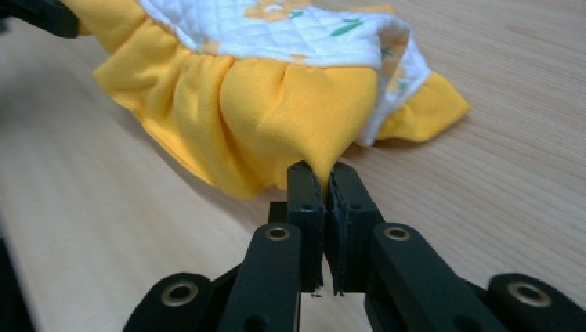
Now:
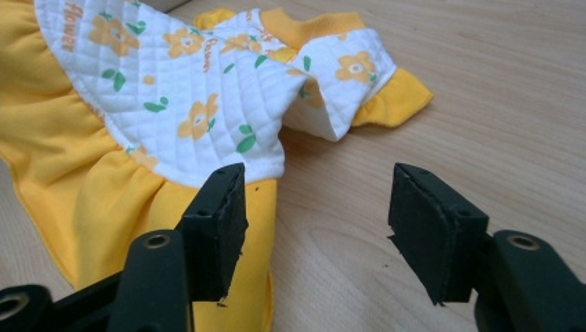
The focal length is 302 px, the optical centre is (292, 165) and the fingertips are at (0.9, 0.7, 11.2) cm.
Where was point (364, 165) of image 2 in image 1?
[386, 185]
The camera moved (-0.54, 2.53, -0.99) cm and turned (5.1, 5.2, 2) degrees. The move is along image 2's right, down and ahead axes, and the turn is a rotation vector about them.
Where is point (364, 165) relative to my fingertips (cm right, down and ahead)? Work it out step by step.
In image 1: (386, 185)
Lens distortion: small
With the camera's turn undone = (386, 185) rotated by (-5.1, -5.2, -2) degrees = (358, 209)
Disparity in y = 209 - 165 = 44 px
Pixels from centre = 209 - 165 = 44 px
Depth = (focal length * move down - pixels from centre * move ahead) / disparity = (302 * 2.53 - 44 * (-0.99)) / 44 = (764.06 - (-43.56)) / 44 = 807.62 / 44 = 18.4 cm
Right of the camera = (x - centre x) * depth / focal length = (364 - 292) * 18.4 / 302 = 4.4 cm
Down from the camera = (y - centre y) * depth / focal length = (165 - 165) * 18.4 / 302 = 0.0 cm
Offset = (right, down, depth) - fingertips = (4.4, 0.0, 18.4) - (0.9, 0.7, 11.2) = (3.5, -0.7, 7.2) cm
Between the fingers? no
